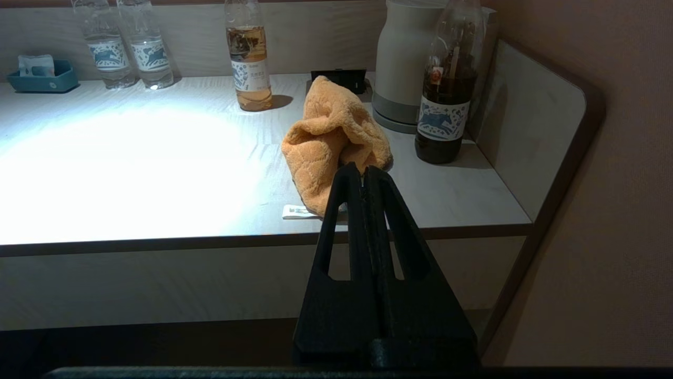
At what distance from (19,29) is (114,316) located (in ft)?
2.231

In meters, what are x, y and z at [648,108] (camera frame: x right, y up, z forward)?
(0.250, 0.066, 0.269)

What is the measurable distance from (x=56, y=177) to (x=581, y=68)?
657mm

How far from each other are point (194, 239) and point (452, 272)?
0.318 meters

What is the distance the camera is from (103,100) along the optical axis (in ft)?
2.258

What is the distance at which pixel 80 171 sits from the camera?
0.480m

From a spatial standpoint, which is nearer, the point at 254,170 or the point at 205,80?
the point at 254,170

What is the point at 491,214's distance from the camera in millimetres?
403

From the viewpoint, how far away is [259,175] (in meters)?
0.470

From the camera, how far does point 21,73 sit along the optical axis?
727mm

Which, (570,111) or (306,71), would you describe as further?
(306,71)

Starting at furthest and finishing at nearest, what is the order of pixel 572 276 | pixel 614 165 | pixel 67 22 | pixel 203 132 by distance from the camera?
pixel 67 22 → pixel 203 132 → pixel 572 276 → pixel 614 165

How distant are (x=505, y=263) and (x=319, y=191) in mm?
254

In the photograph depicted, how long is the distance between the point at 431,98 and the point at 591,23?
0.168m

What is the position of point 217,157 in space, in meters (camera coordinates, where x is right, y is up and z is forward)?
(-0.177, 0.051, 0.505)

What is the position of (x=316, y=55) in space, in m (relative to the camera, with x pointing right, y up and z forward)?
(-0.046, 0.307, 0.764)

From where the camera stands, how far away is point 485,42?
42.9cm

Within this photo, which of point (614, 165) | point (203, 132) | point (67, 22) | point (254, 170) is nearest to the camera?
point (614, 165)

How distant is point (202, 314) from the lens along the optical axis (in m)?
0.463

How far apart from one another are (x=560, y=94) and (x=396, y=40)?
0.792ft

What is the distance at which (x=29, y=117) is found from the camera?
627 mm

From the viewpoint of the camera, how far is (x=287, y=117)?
1.984ft
